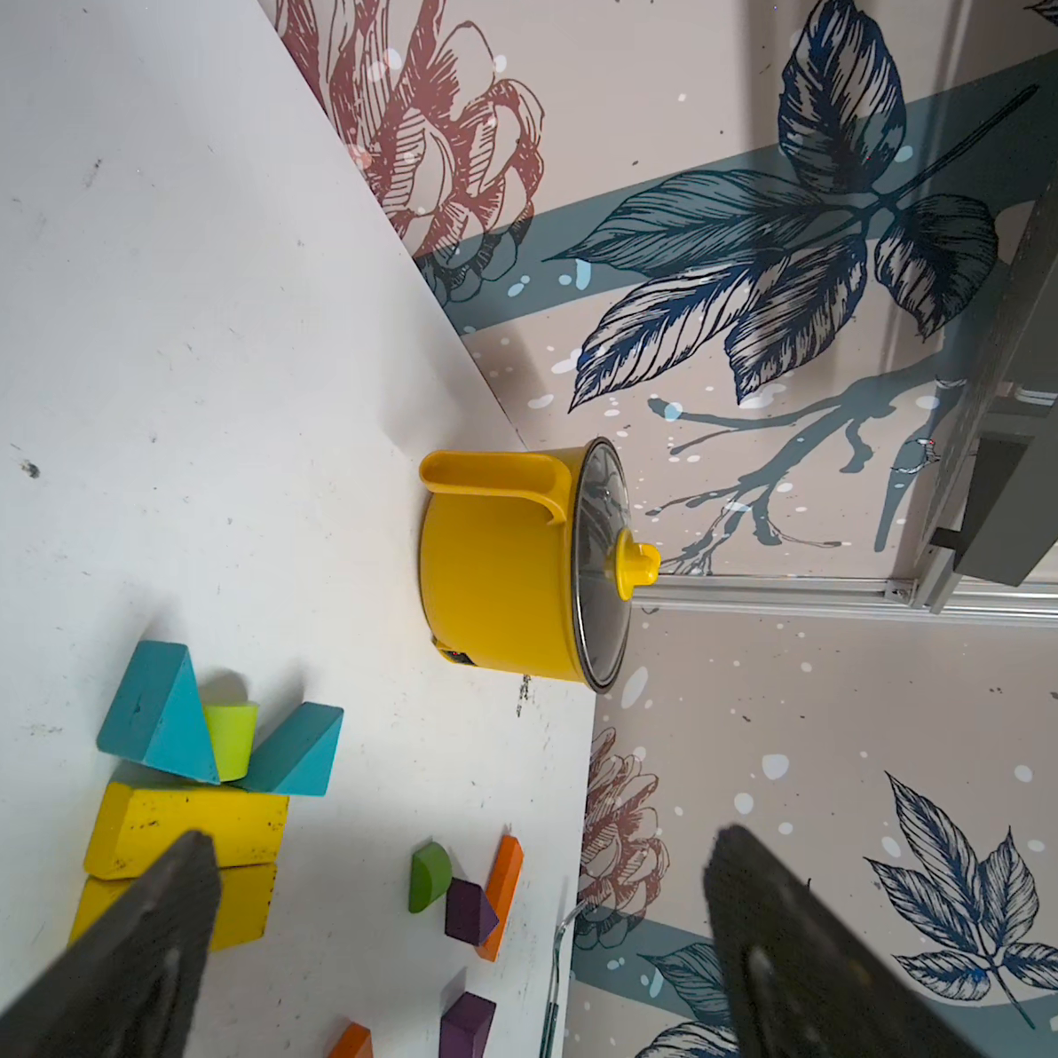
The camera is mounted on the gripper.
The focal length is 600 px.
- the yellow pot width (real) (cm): 17.0
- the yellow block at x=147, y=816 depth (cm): 23.1
